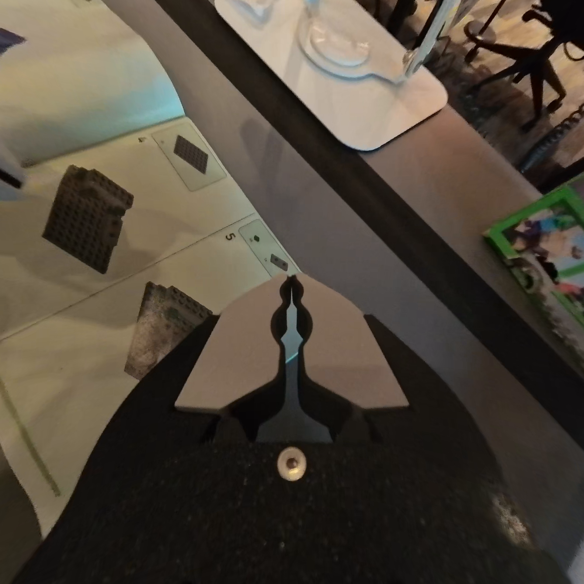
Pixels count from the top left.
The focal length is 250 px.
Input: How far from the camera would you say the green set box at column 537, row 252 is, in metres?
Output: About 0.190 metres.
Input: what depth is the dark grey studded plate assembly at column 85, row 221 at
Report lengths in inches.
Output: About 6.1 inches.
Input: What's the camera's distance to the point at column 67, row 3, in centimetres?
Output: About 20.0 centimetres.
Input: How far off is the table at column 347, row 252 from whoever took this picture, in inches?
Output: About 7.4 inches.
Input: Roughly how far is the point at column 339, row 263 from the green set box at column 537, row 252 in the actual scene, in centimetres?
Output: About 15.5 centimetres.
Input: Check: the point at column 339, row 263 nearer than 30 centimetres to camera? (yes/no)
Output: Yes.
